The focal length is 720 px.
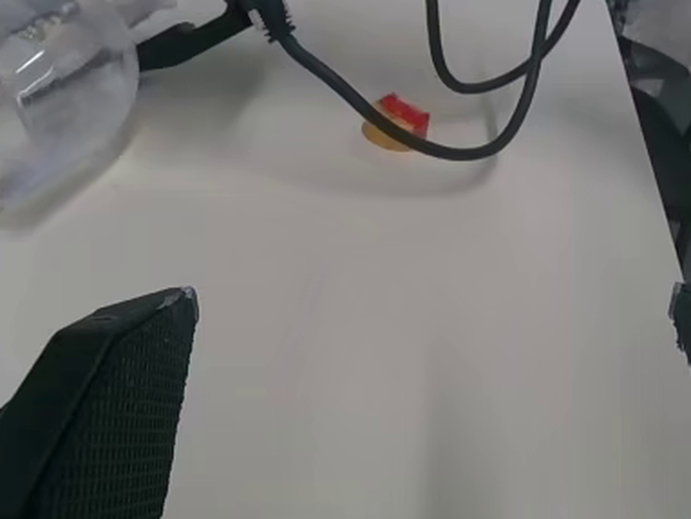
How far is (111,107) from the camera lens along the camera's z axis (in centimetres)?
26.6

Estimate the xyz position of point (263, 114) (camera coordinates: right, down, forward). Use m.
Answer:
(-0.037, -0.066, 0.324)

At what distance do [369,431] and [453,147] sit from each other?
0.174 m

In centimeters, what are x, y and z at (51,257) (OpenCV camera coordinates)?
(-9.5, -0.1, 23.5)

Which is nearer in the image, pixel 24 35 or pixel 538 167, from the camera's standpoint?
pixel 24 35

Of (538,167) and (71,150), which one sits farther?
(538,167)

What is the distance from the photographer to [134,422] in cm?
8.0

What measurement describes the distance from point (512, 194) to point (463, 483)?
15.5 cm

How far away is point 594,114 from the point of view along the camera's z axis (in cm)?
38.8

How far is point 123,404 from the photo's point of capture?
0.077 meters

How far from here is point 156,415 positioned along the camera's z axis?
0.087 m

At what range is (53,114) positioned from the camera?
0.803ft

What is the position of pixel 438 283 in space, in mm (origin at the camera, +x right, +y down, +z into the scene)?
(34, 8, 256)

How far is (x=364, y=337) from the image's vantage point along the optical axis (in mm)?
228

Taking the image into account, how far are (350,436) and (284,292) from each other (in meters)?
0.060

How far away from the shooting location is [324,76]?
0.280 metres

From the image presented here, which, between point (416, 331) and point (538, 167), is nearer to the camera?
point (416, 331)

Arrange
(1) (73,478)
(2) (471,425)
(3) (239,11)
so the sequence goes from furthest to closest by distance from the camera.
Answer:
(3) (239,11) > (2) (471,425) > (1) (73,478)

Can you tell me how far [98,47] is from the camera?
253 mm

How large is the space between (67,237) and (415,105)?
0.185m

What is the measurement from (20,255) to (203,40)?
0.131 meters

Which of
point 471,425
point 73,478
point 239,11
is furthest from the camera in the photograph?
point 239,11

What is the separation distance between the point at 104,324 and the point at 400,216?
0.690 ft
